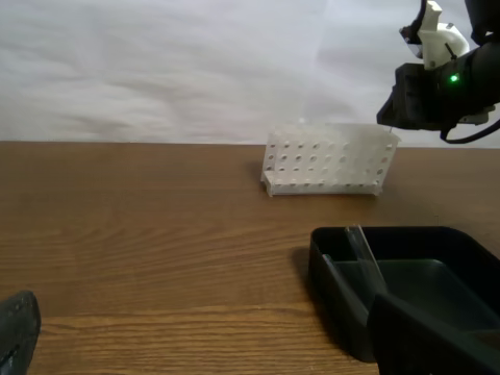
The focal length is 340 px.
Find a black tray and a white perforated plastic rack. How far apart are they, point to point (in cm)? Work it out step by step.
Black tray: at (443, 274), depth ≈ 36.9 cm
White perforated plastic rack: at (325, 159), depth ≈ 47.9 cm
Offset in the image plane ≈ 16.3 cm
Depth offset = 47.9 - 36.9 = 11.0 cm
Straight-line distance = √(offset in the image plane² + depth offset²) = √(16.3² + 11.0²) = 19.7 cm
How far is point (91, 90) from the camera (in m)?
0.573
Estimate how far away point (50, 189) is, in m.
0.469
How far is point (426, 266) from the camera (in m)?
0.378
